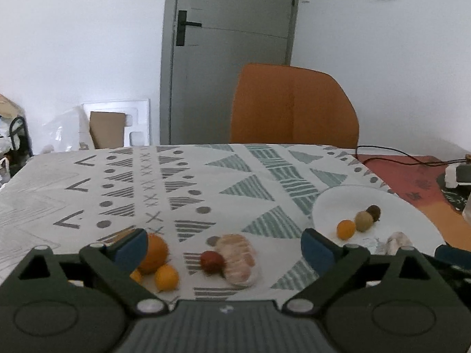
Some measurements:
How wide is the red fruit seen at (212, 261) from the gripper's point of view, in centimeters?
2.5 centimeters
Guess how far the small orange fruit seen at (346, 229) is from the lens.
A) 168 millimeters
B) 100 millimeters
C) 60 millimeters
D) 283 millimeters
D) 283 millimeters
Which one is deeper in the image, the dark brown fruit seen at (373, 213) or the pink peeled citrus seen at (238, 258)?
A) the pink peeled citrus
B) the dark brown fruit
B) the dark brown fruit
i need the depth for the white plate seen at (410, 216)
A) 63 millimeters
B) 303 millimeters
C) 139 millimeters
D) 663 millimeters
B) 303 millimeters
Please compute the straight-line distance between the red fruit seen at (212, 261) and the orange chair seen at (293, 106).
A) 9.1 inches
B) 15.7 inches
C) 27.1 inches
C) 27.1 inches
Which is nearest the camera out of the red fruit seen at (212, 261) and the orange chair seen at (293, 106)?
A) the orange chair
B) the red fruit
B) the red fruit
